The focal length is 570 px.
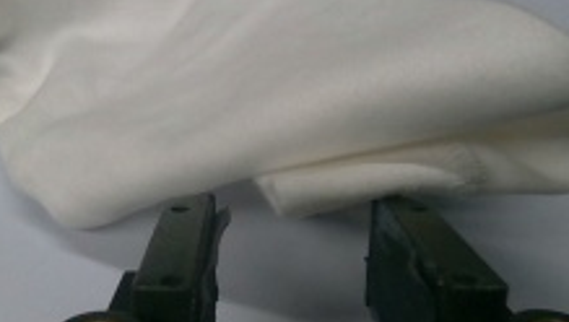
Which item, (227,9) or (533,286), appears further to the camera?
(227,9)

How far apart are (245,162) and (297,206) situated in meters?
0.016

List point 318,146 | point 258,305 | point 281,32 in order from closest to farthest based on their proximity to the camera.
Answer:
point 318,146, point 258,305, point 281,32

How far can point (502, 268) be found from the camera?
0.130 metres

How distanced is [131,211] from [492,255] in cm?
8.8

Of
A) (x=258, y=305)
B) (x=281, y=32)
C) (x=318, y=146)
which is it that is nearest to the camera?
(x=318, y=146)

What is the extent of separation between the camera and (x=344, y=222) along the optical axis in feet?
0.454

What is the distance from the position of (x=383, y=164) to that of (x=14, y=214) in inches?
4.22

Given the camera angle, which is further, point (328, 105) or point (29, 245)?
point (29, 245)

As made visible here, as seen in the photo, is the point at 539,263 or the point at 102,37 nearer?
the point at 539,263

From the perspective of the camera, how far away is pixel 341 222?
138mm

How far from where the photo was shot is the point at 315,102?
119 millimetres

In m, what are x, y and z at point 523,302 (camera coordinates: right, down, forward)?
(0.052, 0.031, 0.125)

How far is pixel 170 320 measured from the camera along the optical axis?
7.0cm

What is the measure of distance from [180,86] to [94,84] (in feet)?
0.100

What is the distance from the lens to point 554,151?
0.385ft

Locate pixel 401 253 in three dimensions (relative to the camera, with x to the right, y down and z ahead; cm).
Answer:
(1.8, 1.4, 8.7)

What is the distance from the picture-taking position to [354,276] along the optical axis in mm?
130

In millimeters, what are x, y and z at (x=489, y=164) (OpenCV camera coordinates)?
(41, 1, 117)

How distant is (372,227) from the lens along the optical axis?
0.343 ft

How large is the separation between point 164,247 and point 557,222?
9.6 cm

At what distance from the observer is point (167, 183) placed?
120mm
